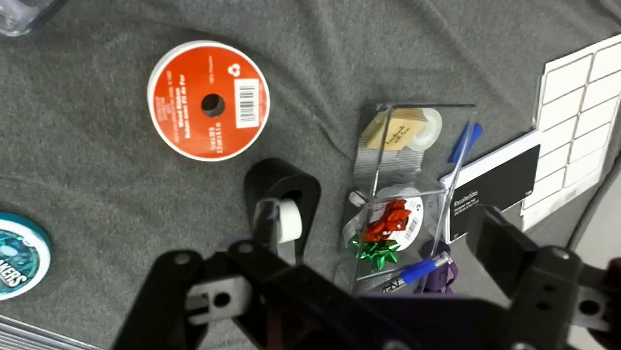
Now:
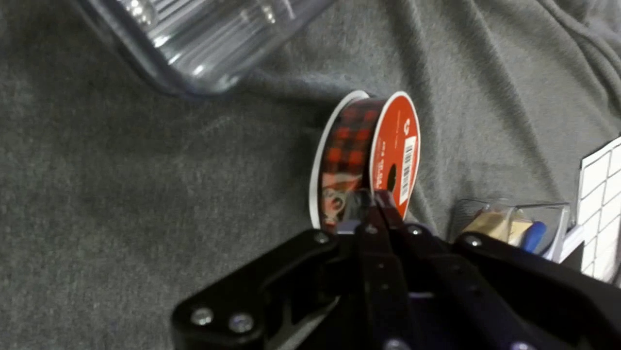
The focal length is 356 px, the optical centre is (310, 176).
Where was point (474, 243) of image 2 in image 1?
on the gripper
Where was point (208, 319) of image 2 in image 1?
on the gripper
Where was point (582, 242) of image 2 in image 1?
[536, 146]
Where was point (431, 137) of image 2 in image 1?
[323, 45]
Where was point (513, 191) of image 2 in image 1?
[441, 94]
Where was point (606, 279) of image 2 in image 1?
[587, 185]
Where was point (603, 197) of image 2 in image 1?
[581, 103]
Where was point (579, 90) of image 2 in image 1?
out of view
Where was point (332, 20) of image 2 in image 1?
out of view
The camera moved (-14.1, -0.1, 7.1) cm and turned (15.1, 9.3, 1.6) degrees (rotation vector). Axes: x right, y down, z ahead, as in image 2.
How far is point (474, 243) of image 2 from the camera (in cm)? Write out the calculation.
Match in image 1: it moves with the camera, so can't triangulate
Depth by eye ≈ 11.8 cm
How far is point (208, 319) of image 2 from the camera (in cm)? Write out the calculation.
Match in image 1: it moves with the camera, so can't triangulate
Depth by eye ≈ 8.4 cm
